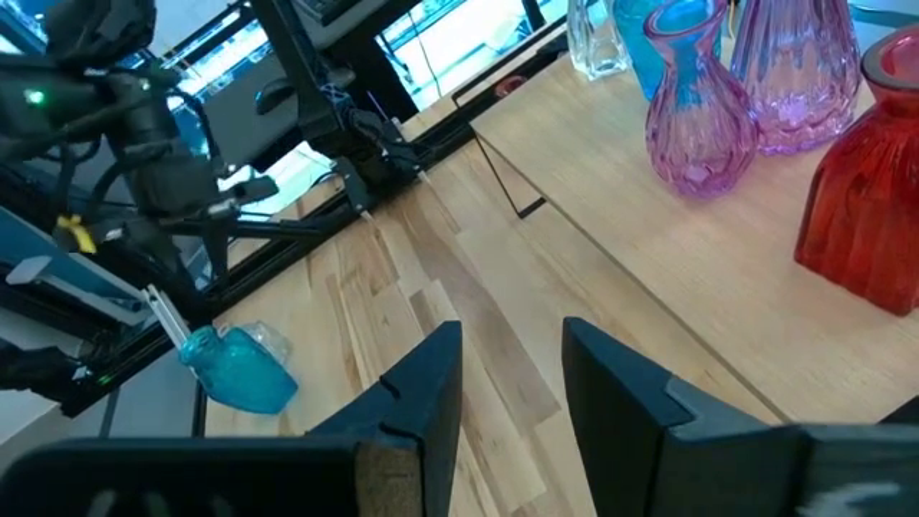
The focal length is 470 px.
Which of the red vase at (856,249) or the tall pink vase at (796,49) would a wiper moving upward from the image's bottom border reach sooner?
The red vase
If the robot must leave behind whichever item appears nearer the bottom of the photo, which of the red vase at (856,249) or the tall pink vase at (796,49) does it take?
The tall pink vase
